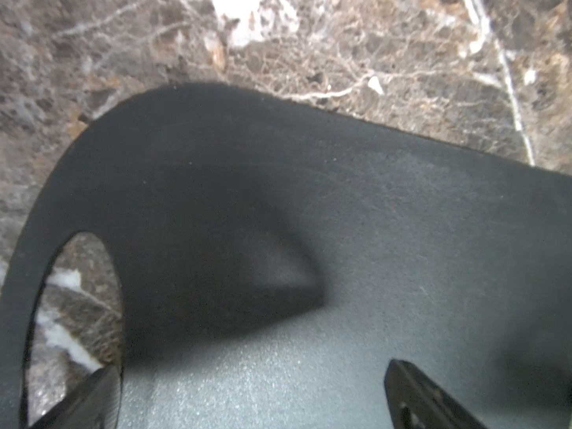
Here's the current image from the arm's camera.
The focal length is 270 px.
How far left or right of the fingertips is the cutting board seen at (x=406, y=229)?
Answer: 0.076m right
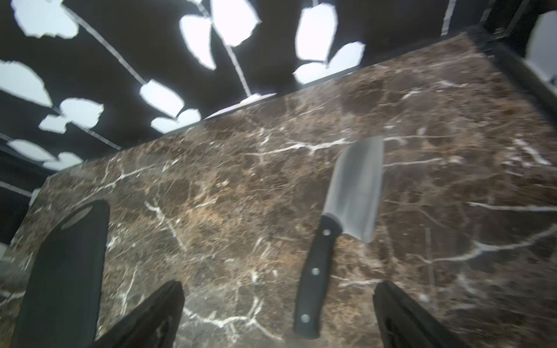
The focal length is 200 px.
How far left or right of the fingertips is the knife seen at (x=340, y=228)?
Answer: 0.078m right
